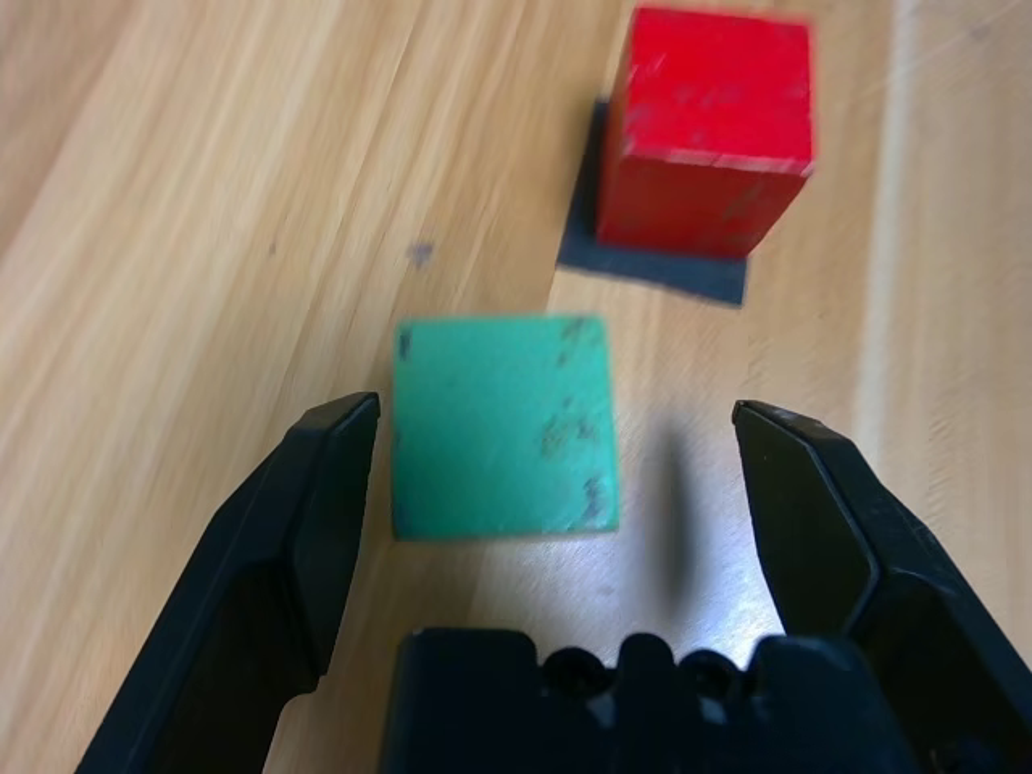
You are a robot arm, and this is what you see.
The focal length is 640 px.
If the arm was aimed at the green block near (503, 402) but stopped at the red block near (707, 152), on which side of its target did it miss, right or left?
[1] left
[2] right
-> [2] right
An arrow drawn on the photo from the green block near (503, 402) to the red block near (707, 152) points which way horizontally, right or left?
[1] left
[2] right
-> [2] right
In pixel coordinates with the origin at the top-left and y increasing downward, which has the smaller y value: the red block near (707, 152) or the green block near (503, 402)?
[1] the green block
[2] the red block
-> [2] the red block
